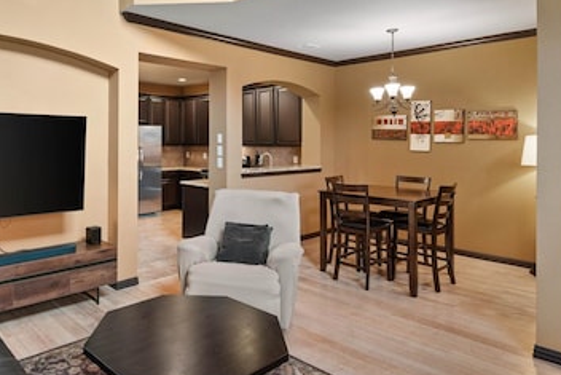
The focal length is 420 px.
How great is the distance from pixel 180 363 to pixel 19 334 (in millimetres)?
1873

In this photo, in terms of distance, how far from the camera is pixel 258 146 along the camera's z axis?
7.56m

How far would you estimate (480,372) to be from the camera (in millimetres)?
2996

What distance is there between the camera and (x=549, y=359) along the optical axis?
3.22 metres

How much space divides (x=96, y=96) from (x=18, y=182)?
117 cm

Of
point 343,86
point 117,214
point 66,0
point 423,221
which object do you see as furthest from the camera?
point 343,86

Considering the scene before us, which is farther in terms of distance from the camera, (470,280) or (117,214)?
(470,280)

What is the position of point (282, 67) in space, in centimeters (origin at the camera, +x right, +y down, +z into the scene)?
(0, -163, 567)

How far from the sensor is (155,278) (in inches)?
168

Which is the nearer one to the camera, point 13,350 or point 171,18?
point 13,350

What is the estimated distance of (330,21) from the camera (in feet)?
14.1

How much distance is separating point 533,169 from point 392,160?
155cm

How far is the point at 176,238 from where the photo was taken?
6121 millimetres

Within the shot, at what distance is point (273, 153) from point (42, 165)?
4.84 m

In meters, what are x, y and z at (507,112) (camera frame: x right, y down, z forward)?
(2.52, -0.90, 5.36)

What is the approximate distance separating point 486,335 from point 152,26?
384 cm

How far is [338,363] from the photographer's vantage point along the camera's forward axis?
2929mm

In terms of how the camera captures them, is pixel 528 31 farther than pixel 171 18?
Yes

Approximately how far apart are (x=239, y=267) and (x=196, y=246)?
1.28 ft

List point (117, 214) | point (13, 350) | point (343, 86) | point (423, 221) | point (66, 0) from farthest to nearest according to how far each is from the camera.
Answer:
1. point (343, 86)
2. point (423, 221)
3. point (117, 214)
4. point (66, 0)
5. point (13, 350)

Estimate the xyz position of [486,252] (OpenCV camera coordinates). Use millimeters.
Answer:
(2363, 732, 5692)

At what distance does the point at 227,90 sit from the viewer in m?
4.86

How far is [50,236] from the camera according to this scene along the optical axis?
11.7 ft
